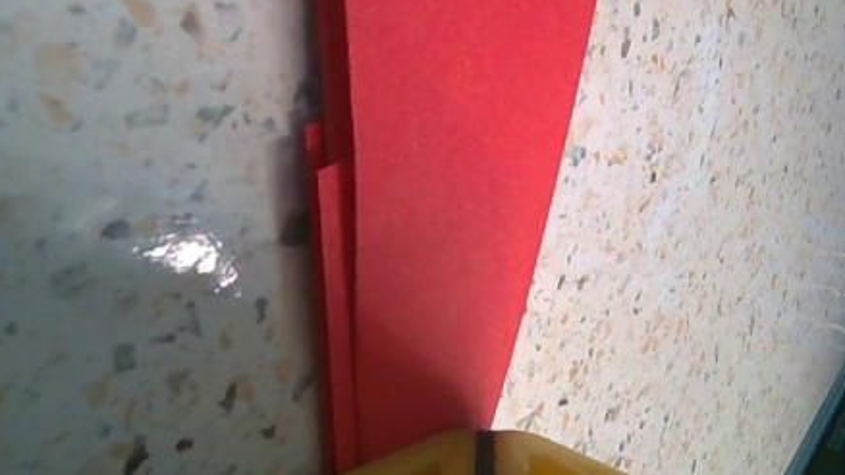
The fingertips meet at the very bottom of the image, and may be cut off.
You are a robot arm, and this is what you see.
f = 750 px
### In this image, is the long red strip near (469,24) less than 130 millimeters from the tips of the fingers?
yes

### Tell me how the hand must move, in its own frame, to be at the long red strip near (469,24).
2 millimeters to the left, 54 millimeters up and 6 millimeters forward

